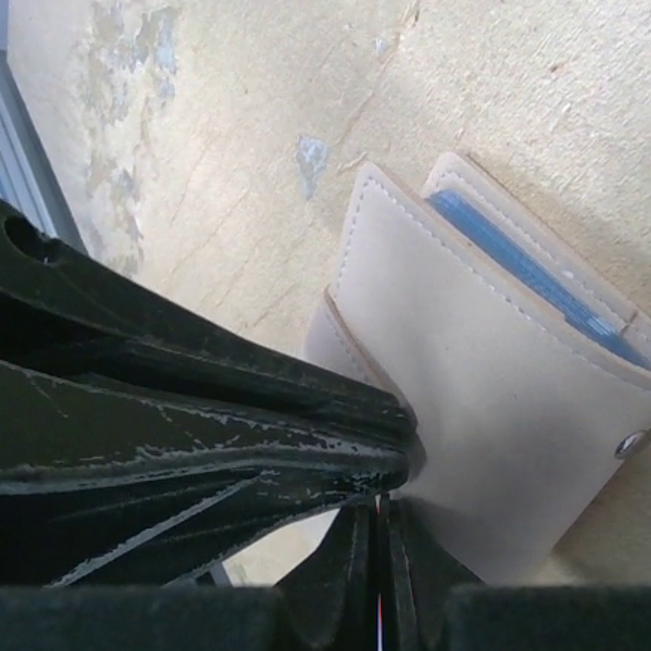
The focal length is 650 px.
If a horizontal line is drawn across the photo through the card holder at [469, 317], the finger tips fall below it.
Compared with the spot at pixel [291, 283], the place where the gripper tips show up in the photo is lower.
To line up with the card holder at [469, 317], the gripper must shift right.
